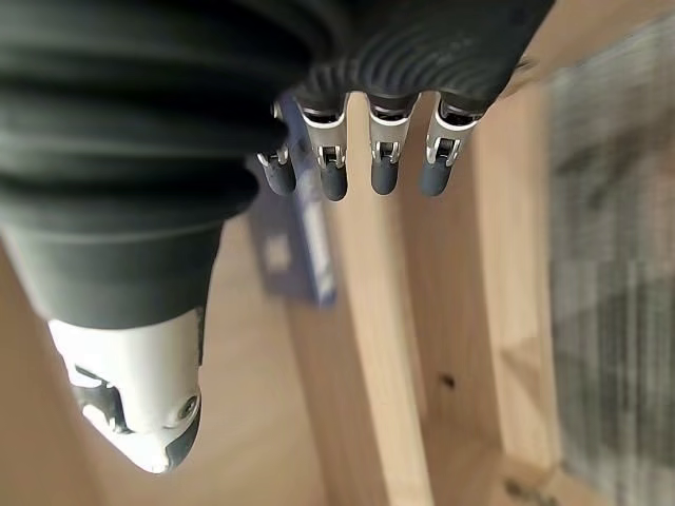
Can you tell how far the surface at column 204, row 408 is from the camera? [centimeters] Around 63 cm.
Please tell me the depth of the surface at column 391, row 143 as seen from the camera. [centimeters] Maybe 17 cm.
Let me know the depth of the surface at column 640, row 169. [centimeters] Depth: 55 cm.
Need depth of the surface at column 172, row 308 from the camera. [centimeters] Somewhere near 6 cm.
From where this photo was taken, how far away is the surface at column 403, row 86? [centimeters] Depth: 9 cm.
Determine whether the surface at column 529, row 74 is positioned farther from the camera than the surface at column 189, row 254. Yes.
How far would I have to move to get from the surface at column 391, row 143 to the surface at column 403, row 86 in a straight line? [centimeters] Roughly 9 cm in a straight line.
